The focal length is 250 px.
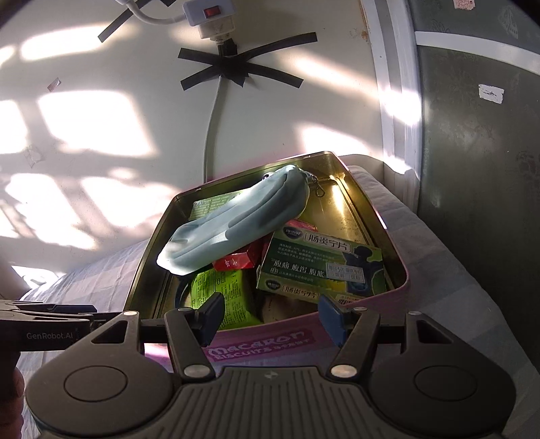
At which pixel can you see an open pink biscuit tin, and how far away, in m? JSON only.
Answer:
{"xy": [263, 347], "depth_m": 0.218}

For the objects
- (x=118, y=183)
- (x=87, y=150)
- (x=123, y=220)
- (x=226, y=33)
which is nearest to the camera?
(x=226, y=33)

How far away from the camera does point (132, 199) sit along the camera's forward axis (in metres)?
0.438

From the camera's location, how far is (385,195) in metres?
0.386

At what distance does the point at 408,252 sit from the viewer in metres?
0.289

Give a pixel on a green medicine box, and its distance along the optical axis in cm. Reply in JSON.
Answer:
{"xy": [321, 266], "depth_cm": 23.8}

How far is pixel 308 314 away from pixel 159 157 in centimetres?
37.5

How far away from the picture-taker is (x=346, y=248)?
261mm

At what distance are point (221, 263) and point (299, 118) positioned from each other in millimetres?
289

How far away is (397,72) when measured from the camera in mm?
314

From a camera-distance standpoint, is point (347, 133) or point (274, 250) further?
point (347, 133)

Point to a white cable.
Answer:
(209, 128)

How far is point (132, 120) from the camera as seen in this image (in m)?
0.344

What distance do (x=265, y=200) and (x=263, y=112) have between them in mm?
218

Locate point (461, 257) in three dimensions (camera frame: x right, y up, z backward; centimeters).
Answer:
(33.4, -3.3, -35.5)

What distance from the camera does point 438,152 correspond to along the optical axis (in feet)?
1.070

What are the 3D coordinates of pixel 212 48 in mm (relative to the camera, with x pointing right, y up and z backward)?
(-95, 297, -301)

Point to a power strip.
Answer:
(209, 13)

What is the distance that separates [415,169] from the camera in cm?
39.4

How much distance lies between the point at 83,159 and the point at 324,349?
0.504m

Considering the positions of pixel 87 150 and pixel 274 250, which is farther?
pixel 87 150

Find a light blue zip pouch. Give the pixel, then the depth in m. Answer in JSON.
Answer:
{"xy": [236, 222], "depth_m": 0.268}
